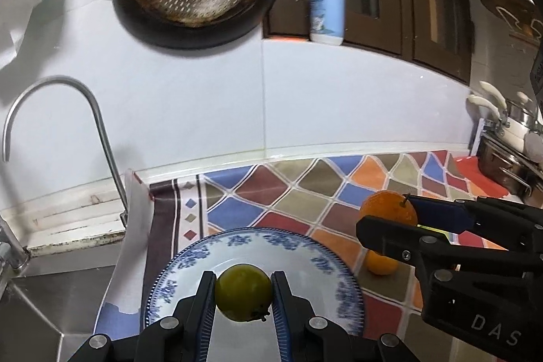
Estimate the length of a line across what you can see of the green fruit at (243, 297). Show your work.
Actual size ≈ 2.8 cm
Edges: (243, 263), (243, 322)
Size in the image = 322 − 263 = 59 px
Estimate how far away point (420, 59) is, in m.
0.381
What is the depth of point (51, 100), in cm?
25.1
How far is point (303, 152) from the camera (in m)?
0.412
